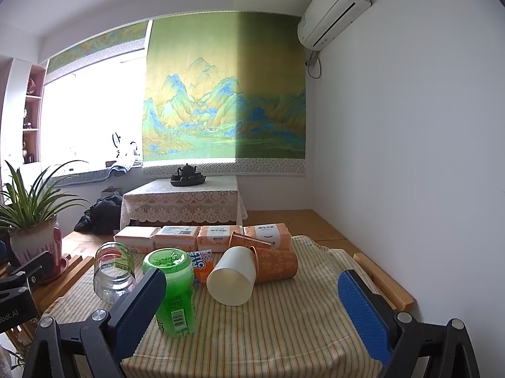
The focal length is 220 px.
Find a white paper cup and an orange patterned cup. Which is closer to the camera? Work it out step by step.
White paper cup: pixel (231, 280), depth ~ 32.0 cm
Orange patterned cup: pixel (274, 264), depth ~ 38.1 cm
Compare the depths: 32.0 < 38.1
Answer: white paper cup
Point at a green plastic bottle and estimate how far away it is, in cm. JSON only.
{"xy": [175, 314], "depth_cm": 24.5}
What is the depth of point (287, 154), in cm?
186.4
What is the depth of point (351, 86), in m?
1.124
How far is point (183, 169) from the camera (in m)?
1.399
